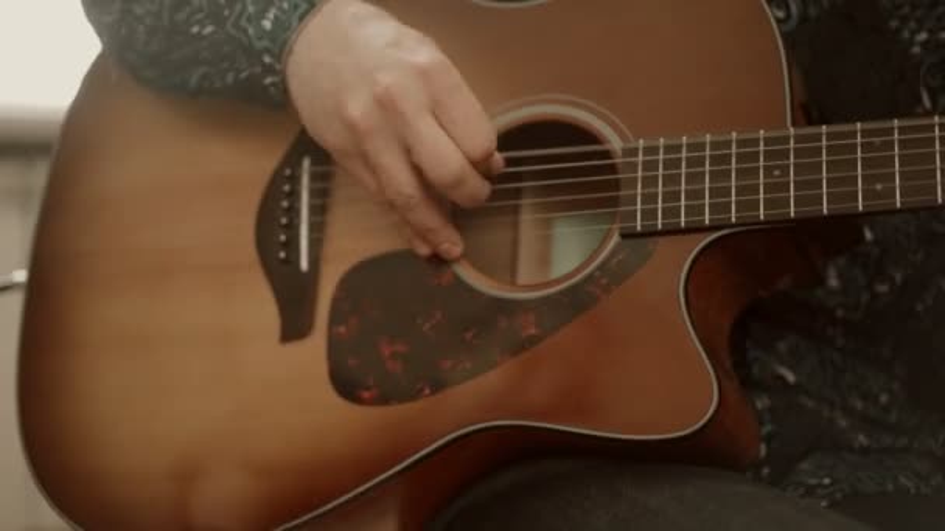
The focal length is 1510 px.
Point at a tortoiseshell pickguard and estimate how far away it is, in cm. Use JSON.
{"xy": [443, 323], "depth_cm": 87.4}
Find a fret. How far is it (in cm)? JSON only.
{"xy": [631, 188], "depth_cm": 84.9}
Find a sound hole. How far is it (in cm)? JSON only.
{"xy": [543, 205], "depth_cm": 90.8}
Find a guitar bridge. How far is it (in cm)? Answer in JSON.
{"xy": [294, 233], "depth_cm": 91.8}
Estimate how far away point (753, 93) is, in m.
0.85
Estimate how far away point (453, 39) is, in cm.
92.4
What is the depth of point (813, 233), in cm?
83.7
